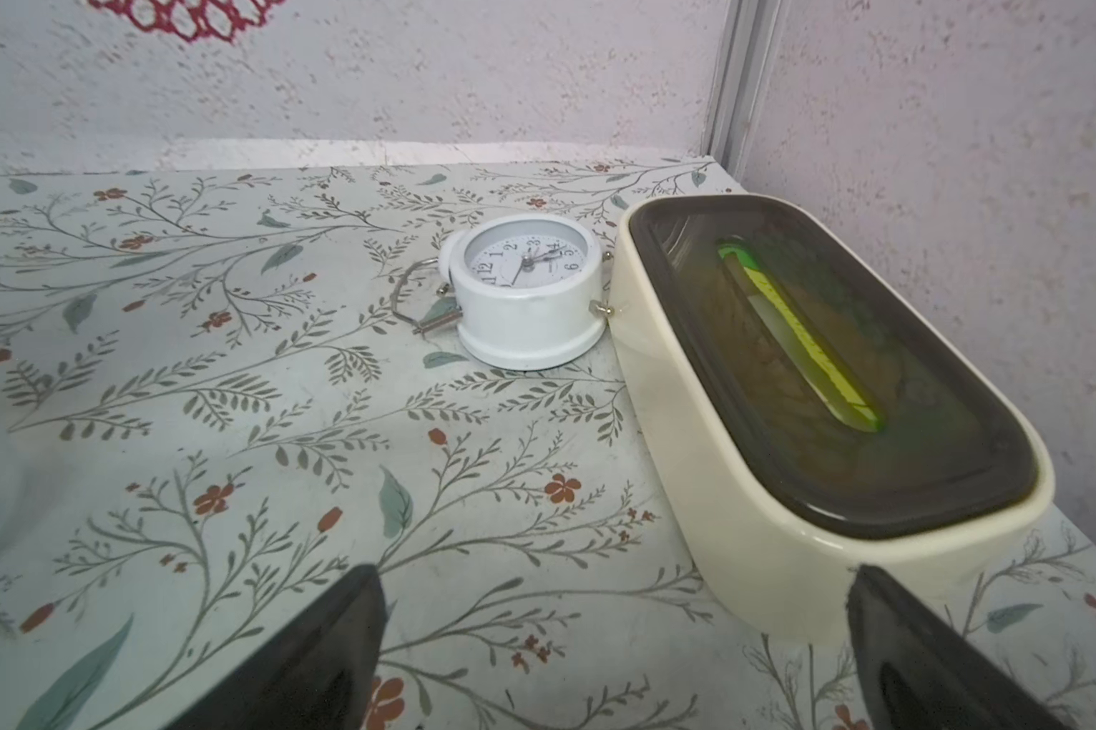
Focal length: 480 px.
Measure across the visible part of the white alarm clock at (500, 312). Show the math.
True size ≈ 8.5 cm
Edges: (500, 218), (500, 367)
Apparent size = 367 − 218 = 149 px
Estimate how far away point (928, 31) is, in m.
0.310
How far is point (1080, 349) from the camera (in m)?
0.250
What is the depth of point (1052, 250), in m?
0.257
